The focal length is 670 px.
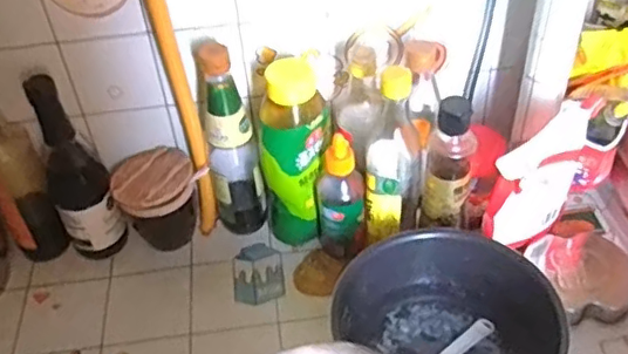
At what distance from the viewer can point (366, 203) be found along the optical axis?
751mm

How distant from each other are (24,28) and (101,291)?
1.028 ft

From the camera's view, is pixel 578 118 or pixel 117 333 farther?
pixel 117 333

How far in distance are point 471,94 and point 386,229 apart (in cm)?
20.1

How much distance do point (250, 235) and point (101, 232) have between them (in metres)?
0.180

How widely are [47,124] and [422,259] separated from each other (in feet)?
1.418

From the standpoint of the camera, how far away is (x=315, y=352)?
0.418m

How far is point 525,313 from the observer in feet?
2.443

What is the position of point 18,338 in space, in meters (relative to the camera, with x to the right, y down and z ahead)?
(-0.335, 0.182, 0.754)

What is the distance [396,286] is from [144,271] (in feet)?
1.014

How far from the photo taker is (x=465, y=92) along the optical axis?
2.648 feet

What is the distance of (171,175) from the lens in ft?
2.575

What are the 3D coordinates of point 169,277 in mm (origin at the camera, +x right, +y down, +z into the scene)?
(-176, 122, 809)

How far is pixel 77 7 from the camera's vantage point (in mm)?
700

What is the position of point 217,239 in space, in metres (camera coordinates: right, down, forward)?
(-0.122, 0.079, 0.843)

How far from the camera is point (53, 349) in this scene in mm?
744

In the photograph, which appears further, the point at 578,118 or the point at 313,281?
the point at 313,281

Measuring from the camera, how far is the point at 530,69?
72.6 cm

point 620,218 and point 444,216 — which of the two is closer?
point 444,216

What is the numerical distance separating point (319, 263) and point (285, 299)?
64 millimetres

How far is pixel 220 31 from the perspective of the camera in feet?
2.414
